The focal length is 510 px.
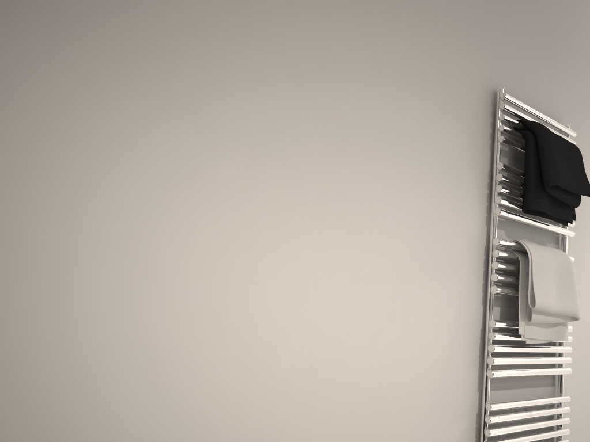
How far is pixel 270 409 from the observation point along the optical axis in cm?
102

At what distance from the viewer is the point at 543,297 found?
150 cm

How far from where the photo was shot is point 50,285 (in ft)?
2.59

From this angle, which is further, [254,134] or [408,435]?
[408,435]

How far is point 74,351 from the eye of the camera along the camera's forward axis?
81cm

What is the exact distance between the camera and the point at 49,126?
80cm

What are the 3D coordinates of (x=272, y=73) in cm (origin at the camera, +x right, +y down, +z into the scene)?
(-5, -28, 107)

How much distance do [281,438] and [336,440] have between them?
0.50ft

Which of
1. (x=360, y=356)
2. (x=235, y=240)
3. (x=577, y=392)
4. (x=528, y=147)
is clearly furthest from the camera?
(x=577, y=392)

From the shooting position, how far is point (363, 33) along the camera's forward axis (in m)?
1.25

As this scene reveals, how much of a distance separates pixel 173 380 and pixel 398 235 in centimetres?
66

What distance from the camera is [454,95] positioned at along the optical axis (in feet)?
4.81

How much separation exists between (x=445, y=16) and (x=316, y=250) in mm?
820

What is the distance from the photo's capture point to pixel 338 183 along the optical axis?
3.84 ft

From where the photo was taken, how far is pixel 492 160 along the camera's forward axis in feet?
5.14

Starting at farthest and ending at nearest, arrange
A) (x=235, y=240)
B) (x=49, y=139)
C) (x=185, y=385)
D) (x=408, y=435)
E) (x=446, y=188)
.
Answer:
(x=446, y=188) → (x=408, y=435) → (x=235, y=240) → (x=185, y=385) → (x=49, y=139)

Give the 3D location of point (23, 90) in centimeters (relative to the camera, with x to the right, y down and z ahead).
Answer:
(-42, -18, 78)

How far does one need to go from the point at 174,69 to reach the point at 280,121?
0.82 feet

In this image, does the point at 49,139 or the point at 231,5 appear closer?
the point at 49,139

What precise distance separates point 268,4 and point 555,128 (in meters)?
1.25

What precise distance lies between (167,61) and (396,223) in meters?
0.68

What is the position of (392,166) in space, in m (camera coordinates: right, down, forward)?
(0.25, -0.09, 1.29)

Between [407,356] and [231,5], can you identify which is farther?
[407,356]
